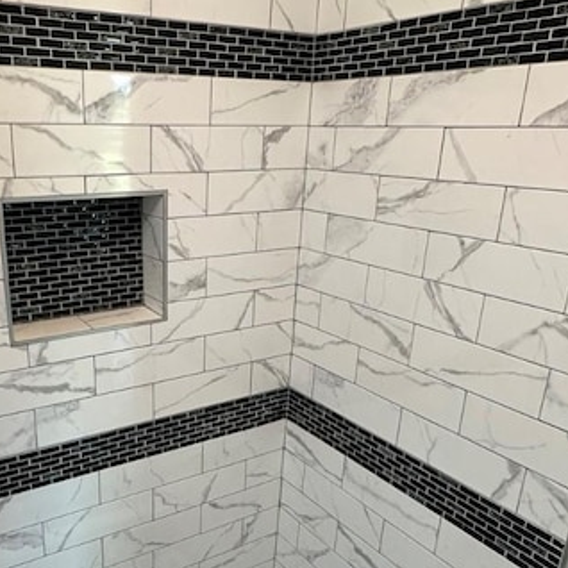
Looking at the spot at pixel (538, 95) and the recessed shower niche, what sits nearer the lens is the spot at pixel (538, 95).
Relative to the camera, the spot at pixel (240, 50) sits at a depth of 140 cm.
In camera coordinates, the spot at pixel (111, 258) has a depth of 150 cm.
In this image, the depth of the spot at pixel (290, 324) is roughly 167 cm.
